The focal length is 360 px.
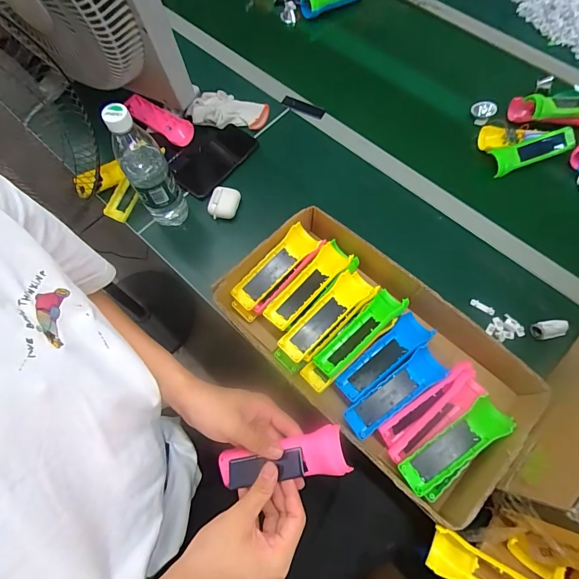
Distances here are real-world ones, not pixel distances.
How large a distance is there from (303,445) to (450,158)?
0.69m

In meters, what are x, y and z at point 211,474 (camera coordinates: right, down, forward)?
(-0.124, 0.293, 0.572)

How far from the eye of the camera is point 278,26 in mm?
978

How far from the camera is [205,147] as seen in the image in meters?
0.73

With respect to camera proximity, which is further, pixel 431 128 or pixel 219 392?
pixel 431 128

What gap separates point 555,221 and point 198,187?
70.1cm

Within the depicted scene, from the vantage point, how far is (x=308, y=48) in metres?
0.99

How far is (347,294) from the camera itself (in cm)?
53.8

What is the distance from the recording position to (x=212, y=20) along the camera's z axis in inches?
46.21

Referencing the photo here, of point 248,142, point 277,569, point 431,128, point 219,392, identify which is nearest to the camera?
point 277,569

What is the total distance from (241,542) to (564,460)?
1.094 ft

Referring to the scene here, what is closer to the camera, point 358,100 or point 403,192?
point 403,192

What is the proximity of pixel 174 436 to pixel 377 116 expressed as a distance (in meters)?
0.83

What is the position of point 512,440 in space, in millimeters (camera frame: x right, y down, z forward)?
(274, 185, 443)

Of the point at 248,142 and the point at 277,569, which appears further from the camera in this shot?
the point at 248,142

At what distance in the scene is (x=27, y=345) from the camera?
26.7 centimetres

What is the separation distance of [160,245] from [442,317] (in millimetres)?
493

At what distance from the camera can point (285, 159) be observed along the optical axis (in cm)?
72.1

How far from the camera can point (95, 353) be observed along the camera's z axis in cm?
34.3

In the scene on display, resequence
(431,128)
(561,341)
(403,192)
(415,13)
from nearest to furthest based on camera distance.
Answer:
1. (561,341)
2. (403,192)
3. (431,128)
4. (415,13)

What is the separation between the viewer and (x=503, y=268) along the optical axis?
0.61 meters

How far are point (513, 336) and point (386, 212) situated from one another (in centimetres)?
30.1

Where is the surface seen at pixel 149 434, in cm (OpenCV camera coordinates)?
(-16.1, 16.8, 41.7)
